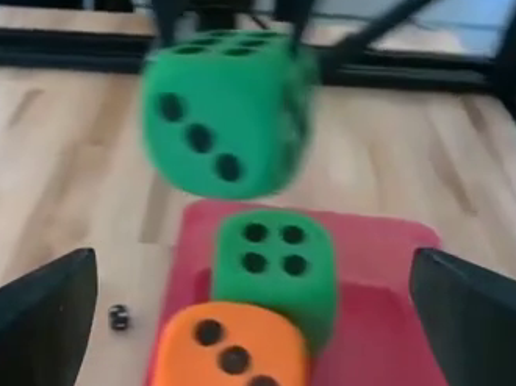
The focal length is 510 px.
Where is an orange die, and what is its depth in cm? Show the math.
Location: (230, 369)
Edges: (154, 378), (307, 378)
Size in the image = 307 − 154 = 153 px
Real size ≈ 8.0 cm
Distance = focal length × real size ÷ size in the image = 510 × 8.0 ÷ 153 = 26.7 cm
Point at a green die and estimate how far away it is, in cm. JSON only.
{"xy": [227, 82], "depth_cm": 24.6}
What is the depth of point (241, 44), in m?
0.272
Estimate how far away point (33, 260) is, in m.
0.418
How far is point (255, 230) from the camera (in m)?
0.348
